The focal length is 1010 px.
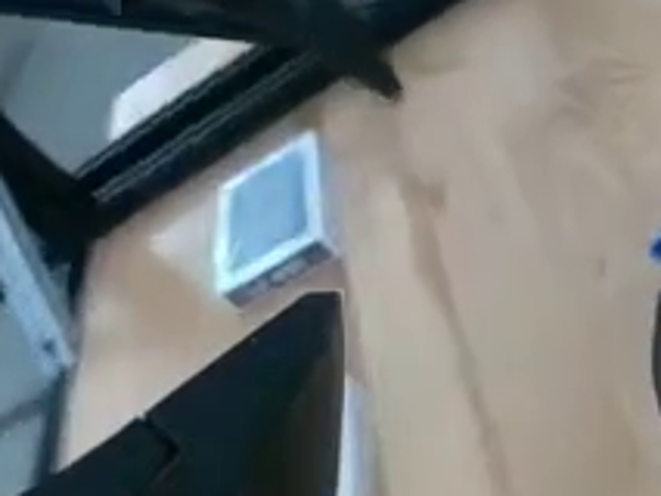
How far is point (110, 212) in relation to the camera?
66.2 cm

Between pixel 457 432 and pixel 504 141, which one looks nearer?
pixel 457 432

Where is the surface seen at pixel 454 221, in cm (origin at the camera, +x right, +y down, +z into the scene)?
(5.9, -1.3, 46.5)

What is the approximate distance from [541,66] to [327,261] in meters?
0.147

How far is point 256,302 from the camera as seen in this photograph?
1.690 ft

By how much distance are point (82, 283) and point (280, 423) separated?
58.7 centimetres

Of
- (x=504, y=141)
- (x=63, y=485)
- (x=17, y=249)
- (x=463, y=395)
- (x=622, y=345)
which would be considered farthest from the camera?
(x=17, y=249)

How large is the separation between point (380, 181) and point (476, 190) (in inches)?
2.69

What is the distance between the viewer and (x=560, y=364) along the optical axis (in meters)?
0.377

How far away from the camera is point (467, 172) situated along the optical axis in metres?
0.484

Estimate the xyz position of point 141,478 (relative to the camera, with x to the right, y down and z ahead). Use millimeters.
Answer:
(-12, 15, 66)

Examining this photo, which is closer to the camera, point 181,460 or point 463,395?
point 181,460

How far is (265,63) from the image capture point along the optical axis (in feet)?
2.122

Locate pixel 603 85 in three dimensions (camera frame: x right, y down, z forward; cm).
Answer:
(12.9, -7.7, 46.1)

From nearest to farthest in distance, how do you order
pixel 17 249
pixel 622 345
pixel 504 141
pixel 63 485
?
pixel 63 485 < pixel 622 345 < pixel 504 141 < pixel 17 249

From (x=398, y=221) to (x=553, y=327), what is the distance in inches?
4.87

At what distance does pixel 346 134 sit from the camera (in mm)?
572

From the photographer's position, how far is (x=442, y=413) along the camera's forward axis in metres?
0.397

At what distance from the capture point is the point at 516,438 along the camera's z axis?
0.368 m

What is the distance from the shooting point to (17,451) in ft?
1.860

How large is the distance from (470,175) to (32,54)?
3.597 metres

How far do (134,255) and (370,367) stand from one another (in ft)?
0.776

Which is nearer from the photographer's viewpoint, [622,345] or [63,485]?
[63,485]
